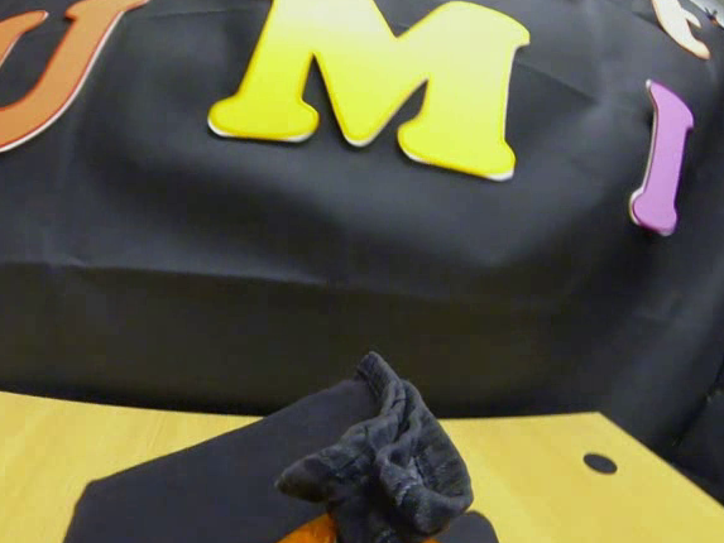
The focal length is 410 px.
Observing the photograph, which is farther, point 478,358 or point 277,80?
point 478,358

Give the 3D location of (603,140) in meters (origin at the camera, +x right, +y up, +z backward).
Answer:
(0.328, 0.228, -0.471)

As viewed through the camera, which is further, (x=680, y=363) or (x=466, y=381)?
(x=680, y=363)

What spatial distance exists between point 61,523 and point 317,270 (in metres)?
0.38

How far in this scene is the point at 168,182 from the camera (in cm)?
38.1

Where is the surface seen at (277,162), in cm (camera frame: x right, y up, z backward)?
(-8.7, 13.3, -40.7)

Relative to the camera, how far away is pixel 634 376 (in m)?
0.62

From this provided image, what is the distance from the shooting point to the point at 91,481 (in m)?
0.24

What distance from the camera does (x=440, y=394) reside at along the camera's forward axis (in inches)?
19.97

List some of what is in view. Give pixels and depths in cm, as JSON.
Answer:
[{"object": "dark jeans", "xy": [380, 471], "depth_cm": 9.7}]

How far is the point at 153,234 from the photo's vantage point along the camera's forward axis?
383 mm

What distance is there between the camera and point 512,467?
412 mm

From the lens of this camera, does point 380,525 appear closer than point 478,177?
Yes

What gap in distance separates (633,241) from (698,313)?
0.32m

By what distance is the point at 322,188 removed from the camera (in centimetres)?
42.1

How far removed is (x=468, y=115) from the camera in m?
0.44

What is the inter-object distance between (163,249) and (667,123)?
73.6 cm

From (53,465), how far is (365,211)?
43.8 centimetres
